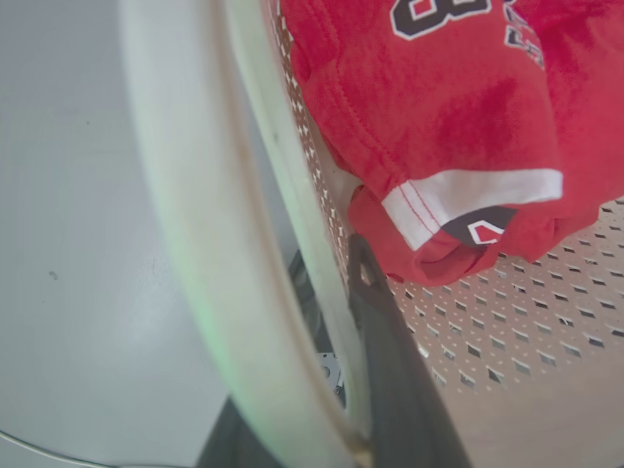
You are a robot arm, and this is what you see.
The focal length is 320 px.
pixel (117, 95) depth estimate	41.5 cm
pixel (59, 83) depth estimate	40.4 cm
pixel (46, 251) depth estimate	42.6 cm
